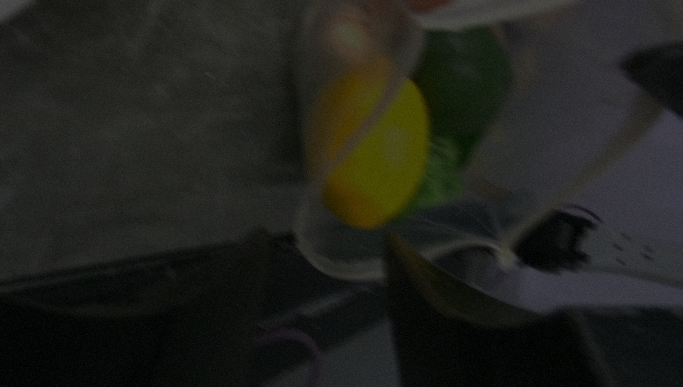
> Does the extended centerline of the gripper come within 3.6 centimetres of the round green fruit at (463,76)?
no
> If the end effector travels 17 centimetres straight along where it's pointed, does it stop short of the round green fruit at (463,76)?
no
